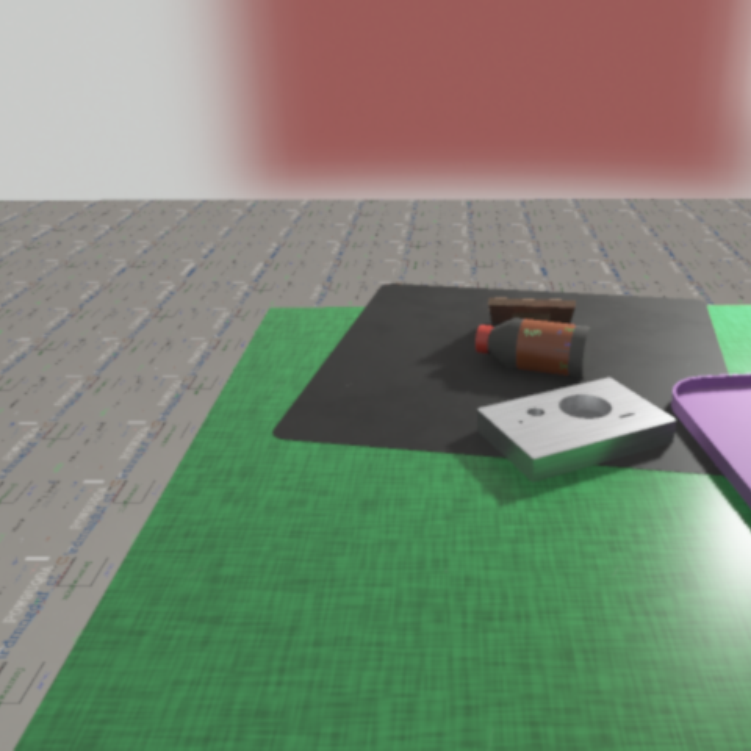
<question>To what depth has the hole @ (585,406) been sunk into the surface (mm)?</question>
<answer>16</answer>
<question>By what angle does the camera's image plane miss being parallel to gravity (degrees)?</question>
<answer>25</answer>
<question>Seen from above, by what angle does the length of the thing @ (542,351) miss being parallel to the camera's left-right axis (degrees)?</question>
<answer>23</answer>
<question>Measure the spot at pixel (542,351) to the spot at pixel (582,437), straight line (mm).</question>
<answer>163</answer>
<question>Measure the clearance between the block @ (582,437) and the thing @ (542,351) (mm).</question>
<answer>35</answer>
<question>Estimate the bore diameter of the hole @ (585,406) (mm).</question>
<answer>50</answer>
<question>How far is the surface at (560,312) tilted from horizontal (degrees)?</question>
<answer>36</answer>
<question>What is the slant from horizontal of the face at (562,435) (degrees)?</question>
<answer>0</answer>
